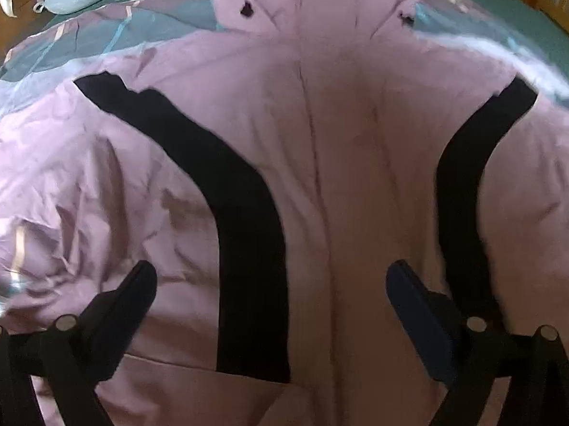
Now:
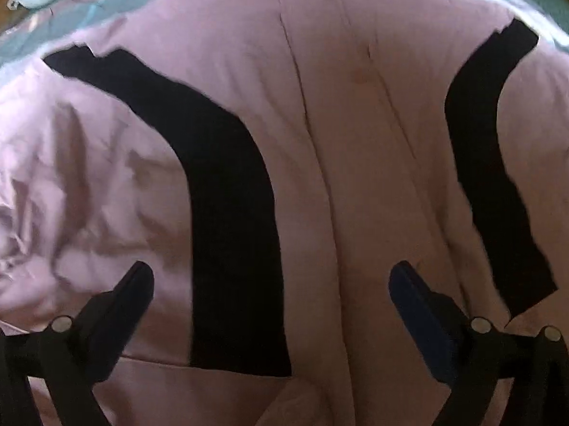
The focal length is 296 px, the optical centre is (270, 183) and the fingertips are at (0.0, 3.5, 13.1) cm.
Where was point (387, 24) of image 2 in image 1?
[395, 83]
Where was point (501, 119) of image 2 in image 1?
[485, 182]
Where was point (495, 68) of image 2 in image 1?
[488, 132]
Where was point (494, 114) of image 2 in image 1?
[480, 177]
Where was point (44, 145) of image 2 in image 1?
[86, 177]
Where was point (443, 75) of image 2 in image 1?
[439, 138]
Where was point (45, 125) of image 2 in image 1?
[85, 158]
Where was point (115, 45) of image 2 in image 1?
[147, 83]
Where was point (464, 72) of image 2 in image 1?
[458, 136]
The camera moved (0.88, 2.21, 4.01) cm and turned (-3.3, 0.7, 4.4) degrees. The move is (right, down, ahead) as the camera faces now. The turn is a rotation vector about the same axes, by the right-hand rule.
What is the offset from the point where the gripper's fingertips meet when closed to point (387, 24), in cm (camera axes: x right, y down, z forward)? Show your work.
Match in image 1: (395, 83)
Lens distortion: too large to triangulate
Estimated depth: about 24.3 cm
Right of the camera: about 11.4 cm
Down from the camera: about -15.6 cm
Offset = (right, down, depth) - fingertips = (11.4, -15.6, 24.3) - (0.0, 3.5, 13.1) = (11.4, -19.1, 11.2) cm
If I closed now, would that point be between the fingertips? no
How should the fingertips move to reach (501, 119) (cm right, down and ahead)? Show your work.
Match in image 1: (485, 182)
Lens distortion: too large to triangulate
Estimated depth: about 17.1 cm
Right of the camera: about 17.6 cm
Down from the camera: about -4.9 cm
Offset = (right, down, depth) - fingertips = (17.6, -4.9, 17.1) - (0.0, 3.5, 13.1) = (17.6, -8.4, 4.0) cm
If I closed now, would that point be between the fingertips? no
